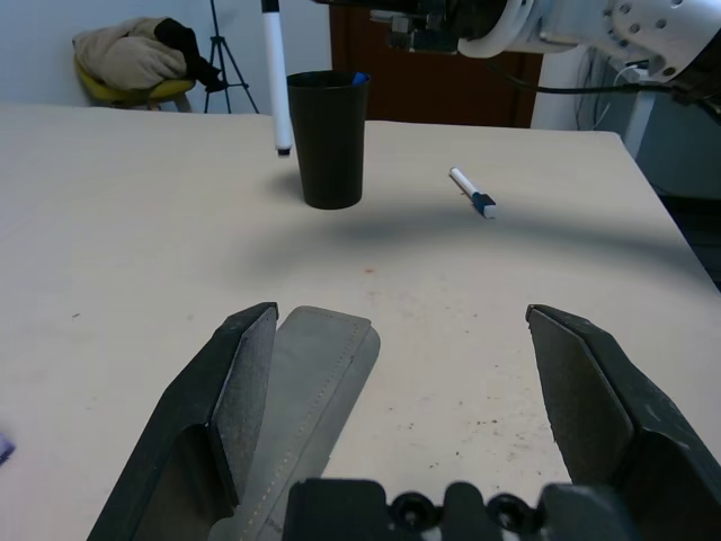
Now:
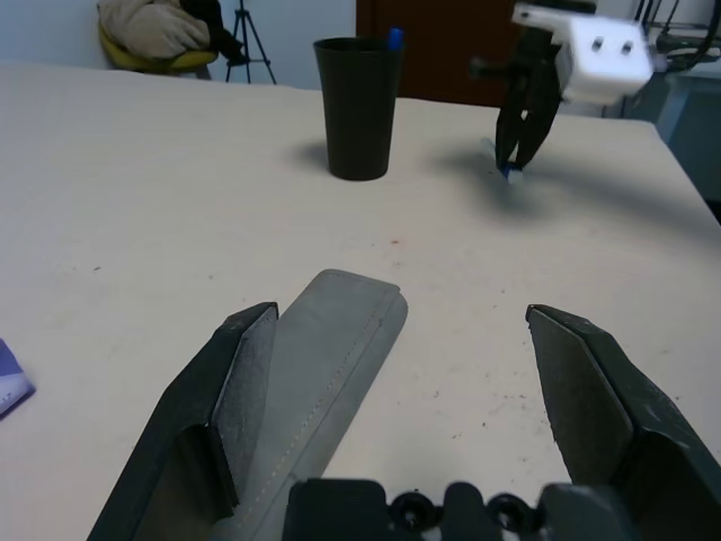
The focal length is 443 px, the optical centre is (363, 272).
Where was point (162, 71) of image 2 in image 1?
[140, 102]
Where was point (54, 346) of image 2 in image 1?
[32, 399]
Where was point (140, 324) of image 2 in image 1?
[118, 370]
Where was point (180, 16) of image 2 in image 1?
[156, 47]
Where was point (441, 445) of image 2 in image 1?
[415, 478]
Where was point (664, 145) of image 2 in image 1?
[631, 160]
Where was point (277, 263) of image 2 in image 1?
[254, 299]
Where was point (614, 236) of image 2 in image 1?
[581, 253]
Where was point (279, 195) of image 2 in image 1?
[256, 229]
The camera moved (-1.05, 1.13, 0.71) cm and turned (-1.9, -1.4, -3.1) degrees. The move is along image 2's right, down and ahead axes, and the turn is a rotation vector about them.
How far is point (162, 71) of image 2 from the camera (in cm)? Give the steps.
Match in image 1: (140, 102)
Lens distortion: small
Without the rotation = (140, 102) rotated by (1.9, 1.4, 3.1) degrees = (160, 75)
Shift in y = 75 − 71 = 4 px, too small to triangulate
Depth ≈ 144.5 cm
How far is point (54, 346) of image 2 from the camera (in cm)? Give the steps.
Match in image 1: (32, 399)
Lens distortion: too large to triangulate
Depth ≈ 23.7 cm
